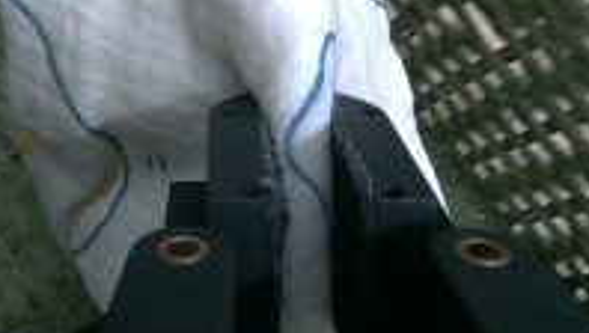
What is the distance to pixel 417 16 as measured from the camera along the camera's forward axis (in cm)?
22.3

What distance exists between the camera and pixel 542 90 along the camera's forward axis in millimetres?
203

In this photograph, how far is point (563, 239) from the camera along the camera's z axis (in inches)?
9.49

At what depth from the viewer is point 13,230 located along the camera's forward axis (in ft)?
0.661

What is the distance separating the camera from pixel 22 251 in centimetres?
20.1

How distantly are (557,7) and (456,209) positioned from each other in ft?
0.339

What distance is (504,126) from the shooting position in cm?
22.7

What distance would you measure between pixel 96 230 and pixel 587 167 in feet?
0.503

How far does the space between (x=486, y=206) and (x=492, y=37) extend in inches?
3.22

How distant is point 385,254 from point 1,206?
164 mm

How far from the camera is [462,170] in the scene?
0.262m

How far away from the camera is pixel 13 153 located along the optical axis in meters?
0.207

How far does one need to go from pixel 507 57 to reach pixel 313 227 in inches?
5.46

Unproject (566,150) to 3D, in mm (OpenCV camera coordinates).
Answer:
(85, -6, 213)

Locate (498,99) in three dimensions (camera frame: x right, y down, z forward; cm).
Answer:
(6.7, -2.3, 22.0)

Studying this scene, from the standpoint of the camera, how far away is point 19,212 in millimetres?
203

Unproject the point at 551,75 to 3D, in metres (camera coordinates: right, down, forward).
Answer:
(0.075, -0.027, 0.196)
